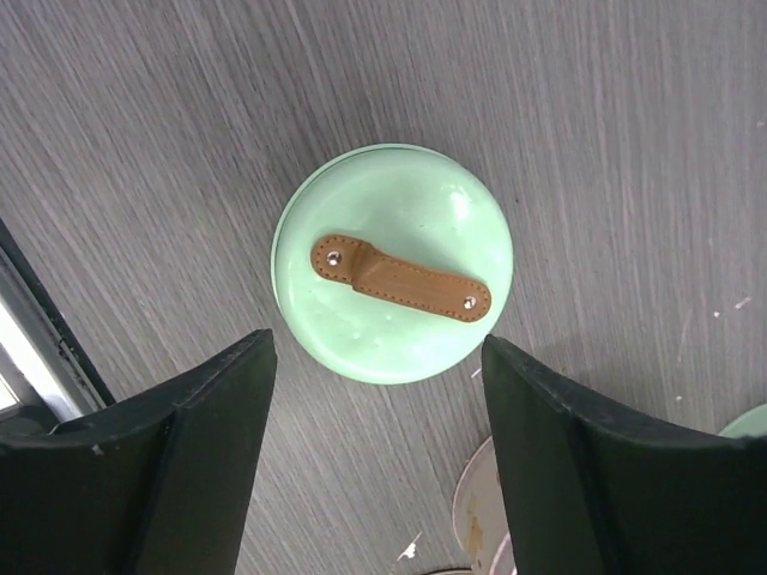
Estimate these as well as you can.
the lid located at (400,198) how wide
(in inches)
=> Just about 4.1 inches.
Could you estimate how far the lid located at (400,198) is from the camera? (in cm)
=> Depth: 18.8 centimeters.
